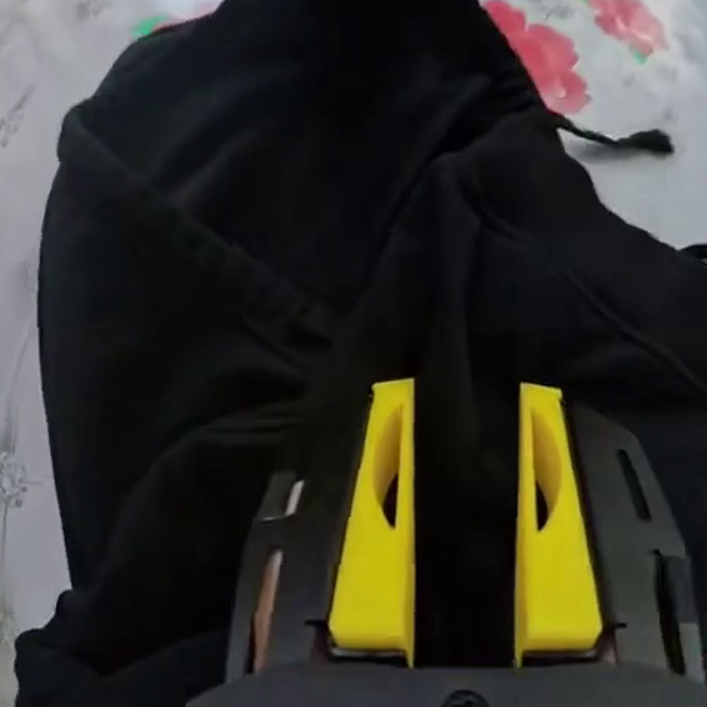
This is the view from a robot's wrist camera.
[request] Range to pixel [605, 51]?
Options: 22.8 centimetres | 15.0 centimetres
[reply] 22.8 centimetres
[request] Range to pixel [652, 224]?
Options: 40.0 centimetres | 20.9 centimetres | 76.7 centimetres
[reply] 20.9 centimetres
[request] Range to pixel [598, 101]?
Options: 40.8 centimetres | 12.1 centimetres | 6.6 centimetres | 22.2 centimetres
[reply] 22.2 centimetres
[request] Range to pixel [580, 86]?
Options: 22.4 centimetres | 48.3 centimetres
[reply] 22.4 centimetres
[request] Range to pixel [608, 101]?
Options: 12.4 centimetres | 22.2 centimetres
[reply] 22.2 centimetres
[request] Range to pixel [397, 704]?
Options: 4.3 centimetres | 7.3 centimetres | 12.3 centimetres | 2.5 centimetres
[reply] 4.3 centimetres
